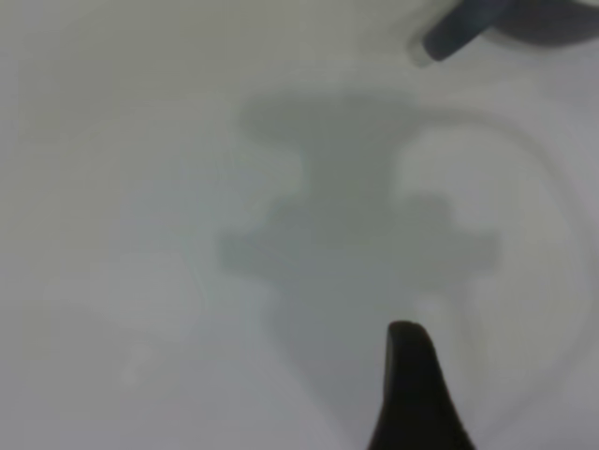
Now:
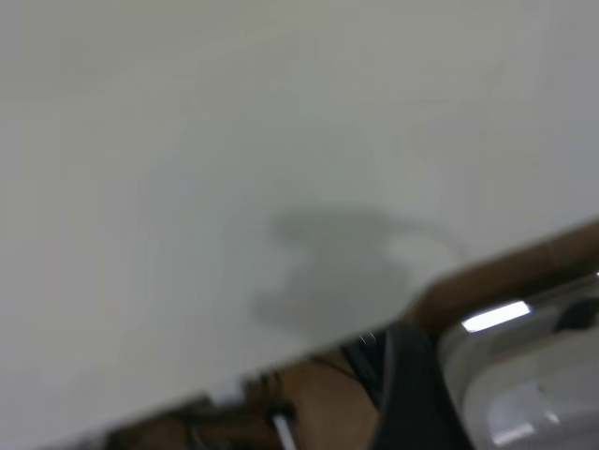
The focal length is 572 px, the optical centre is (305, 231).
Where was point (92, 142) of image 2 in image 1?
[177, 325]
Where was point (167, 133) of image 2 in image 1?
[284, 299]
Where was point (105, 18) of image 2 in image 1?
[165, 143]
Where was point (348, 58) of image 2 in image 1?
[553, 154]
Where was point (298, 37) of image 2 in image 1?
[467, 133]
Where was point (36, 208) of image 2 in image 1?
[114, 426]
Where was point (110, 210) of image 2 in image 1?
[220, 417]
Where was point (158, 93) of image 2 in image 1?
[263, 243]
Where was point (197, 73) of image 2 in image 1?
[316, 207]
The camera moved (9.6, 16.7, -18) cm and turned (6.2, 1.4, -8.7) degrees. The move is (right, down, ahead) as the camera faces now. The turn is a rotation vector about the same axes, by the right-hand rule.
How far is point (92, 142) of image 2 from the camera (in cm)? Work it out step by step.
In image 1: (177, 325)
Lens distortion: small
With the camera's turn undone = (177, 325) rotated by (-6.2, -1.4, 8.7) degrees = (141, 368)
Parallax in y = 368 - 142 = 226 px
Pixels from centre = 368 - 231 = 137 px
Depth = (focal length * move down - pixels from centre * move ahead) / parallax = (572 * 16.7 - 137 * (-18)) / 226 = (9552.4 - (-2466)) / 226 = 12018.4 / 226 = 53.2 cm
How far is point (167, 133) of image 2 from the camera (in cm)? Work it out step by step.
In image 1: (284, 299)
Lens distortion: small
With the camera's turn undone = (284, 299) rotated by (-6.2, -1.4, 8.7) degrees = (254, 358)
Parallax in y = 358 - 133 = 225 px
Pixels from centre = 358 - 231 = 127 px
Depth = (focal length * move down - pixels from centre * move ahead) / parallax = (572 * 16.7 - 127 * (-18)) / 225 = (9552.4 - (-2286)) / 225 = 11838.4 / 225 = 52.6 cm
